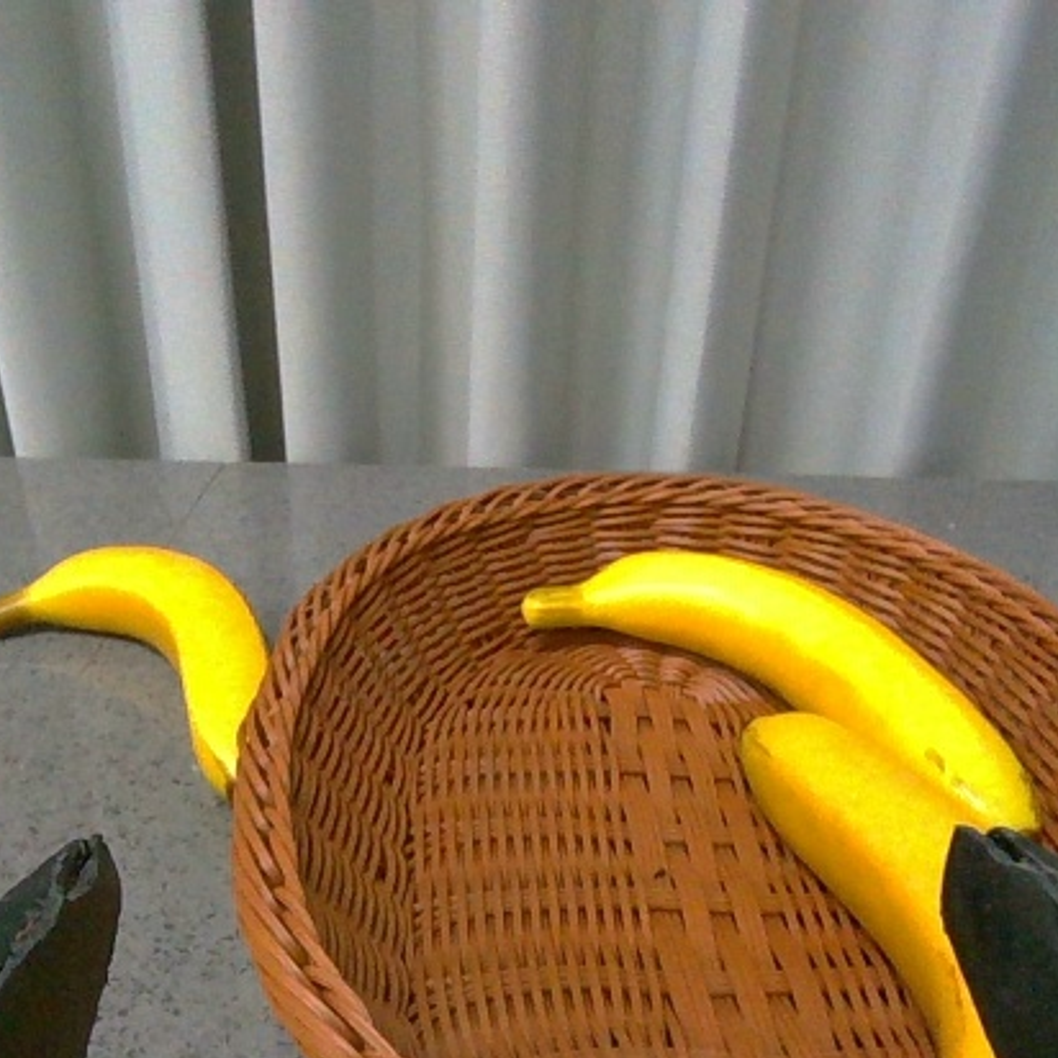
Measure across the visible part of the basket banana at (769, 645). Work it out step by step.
Actual span: about 15.6 cm
Endpoints: (599, 572), (1009, 750)
Span in the image = sqrt((1009 - 599)^2 + (750 - 572)^2) = 447 px
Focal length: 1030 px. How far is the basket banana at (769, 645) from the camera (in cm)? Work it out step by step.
Depth = focal length * actual span / span in the image = 1030 * 15.6 / 447 = 35.9 cm
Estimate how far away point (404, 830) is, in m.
0.318
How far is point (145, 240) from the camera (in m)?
0.593
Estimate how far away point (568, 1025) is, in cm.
25.7
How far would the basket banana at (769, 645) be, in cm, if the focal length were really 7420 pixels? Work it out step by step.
Depth = focal length * actual span / span in the image = 7420 * 15.6 / 447 = 259.0 cm
